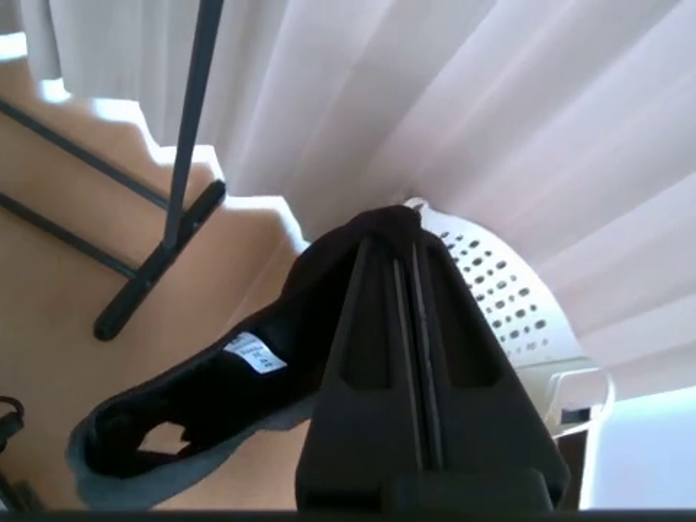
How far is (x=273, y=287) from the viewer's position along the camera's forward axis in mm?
1046

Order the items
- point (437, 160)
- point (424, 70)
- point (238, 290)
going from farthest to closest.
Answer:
point (238, 290), point (437, 160), point (424, 70)

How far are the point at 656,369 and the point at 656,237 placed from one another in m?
0.360

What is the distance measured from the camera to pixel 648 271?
2.514ft

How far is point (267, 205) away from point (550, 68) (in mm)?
697

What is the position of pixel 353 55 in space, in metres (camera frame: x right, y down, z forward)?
(0.009, -0.332, 0.768)

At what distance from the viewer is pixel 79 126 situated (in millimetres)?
1033

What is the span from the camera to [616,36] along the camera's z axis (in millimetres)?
540

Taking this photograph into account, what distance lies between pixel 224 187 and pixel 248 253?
0.517 feet

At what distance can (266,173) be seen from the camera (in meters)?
1.024

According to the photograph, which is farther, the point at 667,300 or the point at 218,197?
the point at 218,197

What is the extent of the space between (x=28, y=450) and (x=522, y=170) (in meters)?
0.896

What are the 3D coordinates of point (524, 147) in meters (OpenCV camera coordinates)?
(0.260, -0.168, 0.690)

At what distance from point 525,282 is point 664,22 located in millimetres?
517

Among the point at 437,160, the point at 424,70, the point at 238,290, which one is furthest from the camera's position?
the point at 238,290

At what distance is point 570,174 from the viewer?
2.340 feet

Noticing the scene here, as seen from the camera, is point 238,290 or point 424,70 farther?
point 238,290

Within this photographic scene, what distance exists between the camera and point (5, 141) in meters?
0.957

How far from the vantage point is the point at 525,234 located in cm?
85.8

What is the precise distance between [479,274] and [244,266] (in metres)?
0.503

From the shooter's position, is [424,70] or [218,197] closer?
[424,70]

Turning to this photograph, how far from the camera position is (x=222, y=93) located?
943mm

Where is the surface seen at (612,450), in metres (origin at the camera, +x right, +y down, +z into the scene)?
(0.582, 0.416, 1.015)
